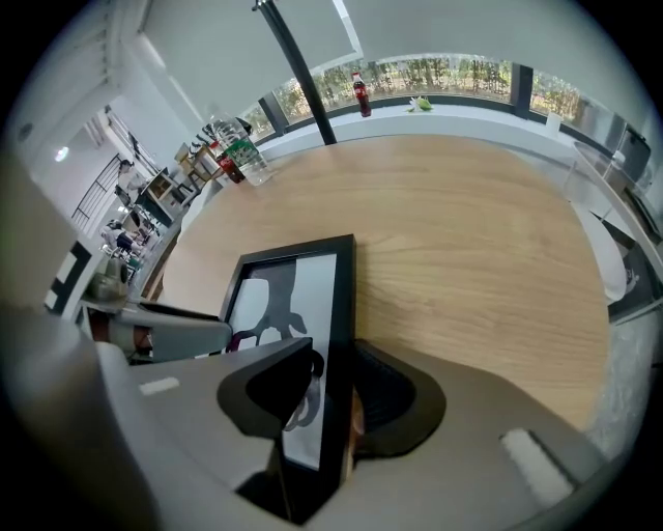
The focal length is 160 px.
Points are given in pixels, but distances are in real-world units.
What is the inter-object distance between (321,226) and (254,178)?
0.288 meters

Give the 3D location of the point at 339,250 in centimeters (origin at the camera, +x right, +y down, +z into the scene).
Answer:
(0.4, -1.1, 13.5)

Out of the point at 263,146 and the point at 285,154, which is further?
the point at 263,146

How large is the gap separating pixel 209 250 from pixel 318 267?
290 mm

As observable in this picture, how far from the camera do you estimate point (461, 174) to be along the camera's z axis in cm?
15.4

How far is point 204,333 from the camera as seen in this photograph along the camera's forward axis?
0.331ft

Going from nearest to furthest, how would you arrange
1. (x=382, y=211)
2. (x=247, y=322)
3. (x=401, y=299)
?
(x=401, y=299), (x=247, y=322), (x=382, y=211)

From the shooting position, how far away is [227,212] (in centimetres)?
35.0

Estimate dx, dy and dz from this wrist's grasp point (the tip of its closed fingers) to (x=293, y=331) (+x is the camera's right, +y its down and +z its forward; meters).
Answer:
(-0.026, 0.003, 0.014)

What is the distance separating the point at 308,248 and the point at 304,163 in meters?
0.286

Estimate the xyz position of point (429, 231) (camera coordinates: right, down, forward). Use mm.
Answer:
(90, -30, 133)

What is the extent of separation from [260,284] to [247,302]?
2.3 centimetres

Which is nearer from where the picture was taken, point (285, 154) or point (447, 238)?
point (447, 238)

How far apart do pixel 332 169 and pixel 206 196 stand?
3.810 feet

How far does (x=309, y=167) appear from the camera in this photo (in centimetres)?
29.8

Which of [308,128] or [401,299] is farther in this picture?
[308,128]

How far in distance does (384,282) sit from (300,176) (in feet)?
0.891

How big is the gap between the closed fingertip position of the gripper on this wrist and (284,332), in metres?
0.039

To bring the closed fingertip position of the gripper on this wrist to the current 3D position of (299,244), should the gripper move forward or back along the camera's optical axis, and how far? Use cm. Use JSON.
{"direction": "forward", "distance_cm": 4.3}

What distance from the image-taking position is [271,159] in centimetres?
107.2

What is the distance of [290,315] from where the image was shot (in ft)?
0.417

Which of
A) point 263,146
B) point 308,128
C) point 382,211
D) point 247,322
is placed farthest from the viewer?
point 263,146

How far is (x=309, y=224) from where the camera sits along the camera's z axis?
19.8 cm

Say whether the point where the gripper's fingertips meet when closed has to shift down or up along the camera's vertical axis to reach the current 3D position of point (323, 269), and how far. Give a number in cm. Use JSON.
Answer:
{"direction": "up", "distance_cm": 4.8}

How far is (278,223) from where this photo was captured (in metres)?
0.226

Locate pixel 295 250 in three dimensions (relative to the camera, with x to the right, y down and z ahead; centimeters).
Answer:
(-3.7, -1.3, 14.8)

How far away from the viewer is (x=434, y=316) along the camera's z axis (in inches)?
3.89
